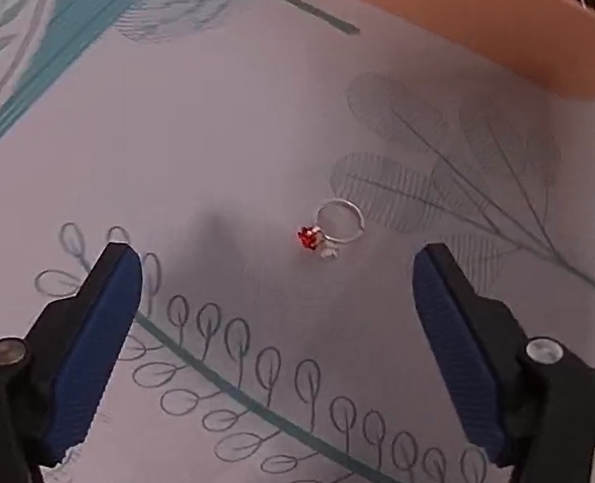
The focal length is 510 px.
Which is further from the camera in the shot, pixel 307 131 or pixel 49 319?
pixel 307 131

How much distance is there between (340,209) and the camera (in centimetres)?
16.8

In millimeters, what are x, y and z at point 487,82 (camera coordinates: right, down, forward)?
(74, -58, 179)

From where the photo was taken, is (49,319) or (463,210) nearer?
(49,319)

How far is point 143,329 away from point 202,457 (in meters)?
0.046

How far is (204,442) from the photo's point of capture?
0.151 m

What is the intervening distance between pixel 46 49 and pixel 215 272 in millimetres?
121

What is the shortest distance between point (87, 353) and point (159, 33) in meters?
0.145

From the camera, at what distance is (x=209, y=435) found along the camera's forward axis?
15.2 cm

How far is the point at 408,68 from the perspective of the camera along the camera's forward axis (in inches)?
7.11

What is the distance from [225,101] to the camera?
178 millimetres

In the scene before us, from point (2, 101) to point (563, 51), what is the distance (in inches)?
8.72

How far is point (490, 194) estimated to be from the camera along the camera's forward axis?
169mm

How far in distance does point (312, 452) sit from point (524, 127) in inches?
5.35

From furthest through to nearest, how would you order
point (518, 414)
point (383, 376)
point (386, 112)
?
1. point (386, 112)
2. point (383, 376)
3. point (518, 414)

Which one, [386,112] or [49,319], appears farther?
[386,112]

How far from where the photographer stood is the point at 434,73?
180mm

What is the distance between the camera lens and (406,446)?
15.0cm

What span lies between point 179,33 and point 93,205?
77 mm

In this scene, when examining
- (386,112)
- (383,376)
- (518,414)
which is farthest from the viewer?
(386,112)

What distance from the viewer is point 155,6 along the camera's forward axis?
18.9cm

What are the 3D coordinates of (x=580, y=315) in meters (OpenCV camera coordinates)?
(0.098, 0.032, 0.158)

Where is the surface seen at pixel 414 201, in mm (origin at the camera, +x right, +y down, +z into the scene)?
(39, -13, 168)
